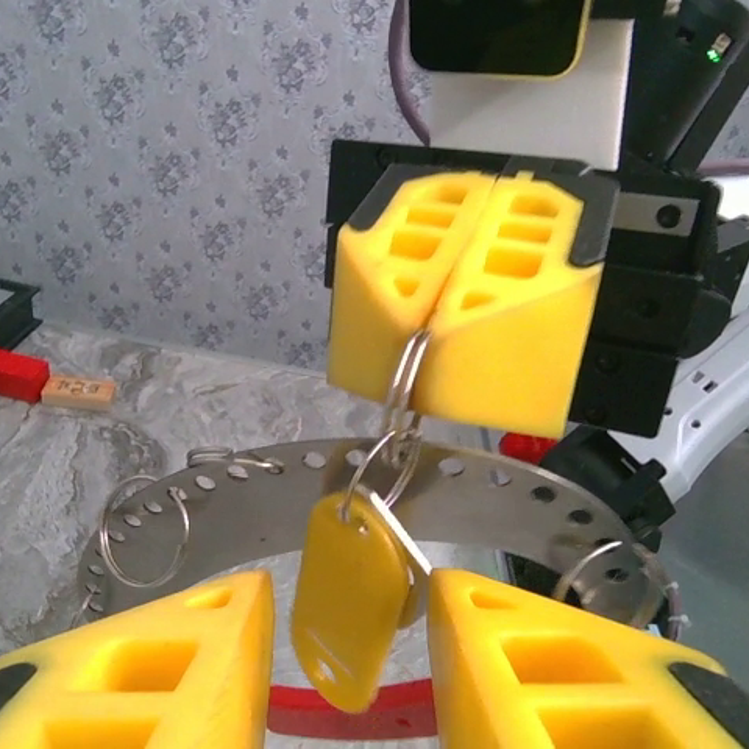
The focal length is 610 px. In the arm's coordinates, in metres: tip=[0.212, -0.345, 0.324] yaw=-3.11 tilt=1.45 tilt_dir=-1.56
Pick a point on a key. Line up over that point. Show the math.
Key: at (354, 589)
Going straight down, the gripper lands at: (347, 611)
Offset right in the picture: about 0.001 m
Offset up in the picture: about 0.003 m
Picture right, in the arm's axes = (cos(yaw), sin(yaw)) = (cos(-3.11), sin(-3.11)) = (-1.000, -0.032)
Picture up, in the arm's axes = (-sin(yaw), cos(yaw)) = (0.032, -1.000)
Move = offset right * picture right + offset up * picture up = 0.001 * (-1.000, -0.032) + 0.003 * (0.032, -1.000) = (-0.001, -0.003) m
Target = tip + move = (0.212, -0.345) + (-0.001, -0.003) = (0.211, -0.348) m
Distance to move = sqrt((-0.001)^2 + (-0.003)^2) = 0.003 m
Lined up before moving (within 0.02 m)? 0.003 < 0.02, so yes
